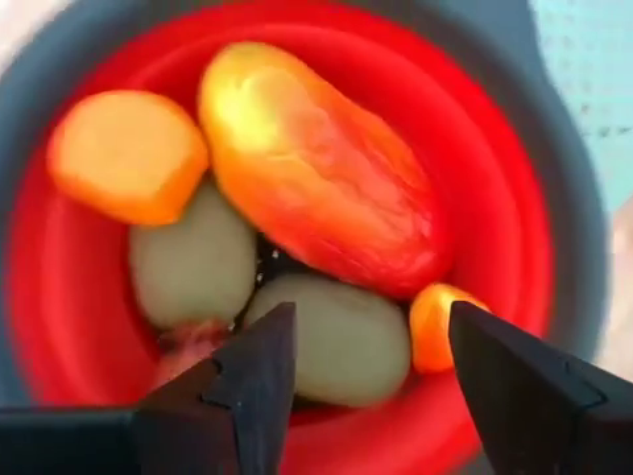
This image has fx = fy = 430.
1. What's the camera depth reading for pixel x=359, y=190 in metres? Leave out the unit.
0.137
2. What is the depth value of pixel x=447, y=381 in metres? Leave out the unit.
0.156
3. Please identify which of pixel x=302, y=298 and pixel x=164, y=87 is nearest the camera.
pixel x=164, y=87
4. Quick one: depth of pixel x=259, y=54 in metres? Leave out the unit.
0.131
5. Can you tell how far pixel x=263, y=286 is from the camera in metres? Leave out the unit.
0.160
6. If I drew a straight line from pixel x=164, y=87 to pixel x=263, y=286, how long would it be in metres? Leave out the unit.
0.075
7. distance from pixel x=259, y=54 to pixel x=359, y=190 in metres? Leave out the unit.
0.052
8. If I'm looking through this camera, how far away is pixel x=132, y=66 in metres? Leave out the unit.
0.129
